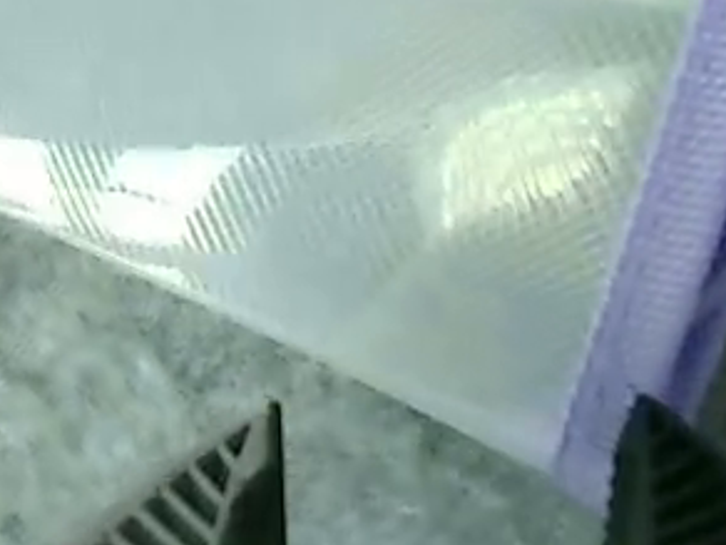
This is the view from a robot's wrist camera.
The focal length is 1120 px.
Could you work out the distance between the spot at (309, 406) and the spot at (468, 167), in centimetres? Around 4.7 cm.
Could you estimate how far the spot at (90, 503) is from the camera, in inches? Around 7.9 in.
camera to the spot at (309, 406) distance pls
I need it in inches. Around 7.3 in.
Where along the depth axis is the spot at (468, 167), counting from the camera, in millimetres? Around 175 mm.
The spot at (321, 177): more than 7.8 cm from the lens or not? Yes.
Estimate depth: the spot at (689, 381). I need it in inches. Around 5.9 in.
